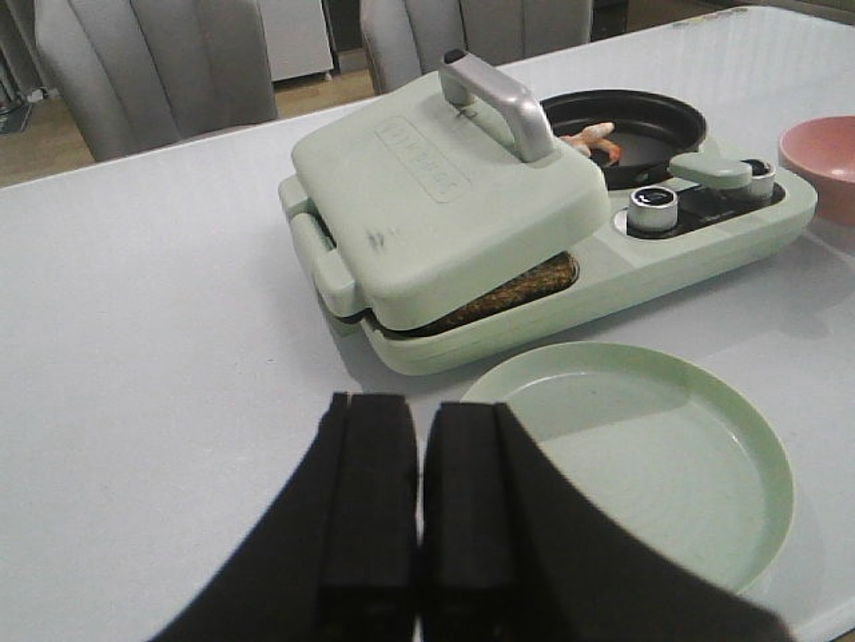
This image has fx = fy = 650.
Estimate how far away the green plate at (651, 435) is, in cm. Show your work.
Real size ≈ 17.1 cm
Edges: (535, 349), (784, 538)
Size in pixels = sqrt((784 - 535)^2 + (538 - 349)^2) = 313 px
Distance from the camera = focal length * real size / size in pixels = 650 * 17.1 / 313 = 35.5 cm
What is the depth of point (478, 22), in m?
1.396
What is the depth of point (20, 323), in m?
0.565
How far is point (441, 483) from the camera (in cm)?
9.3
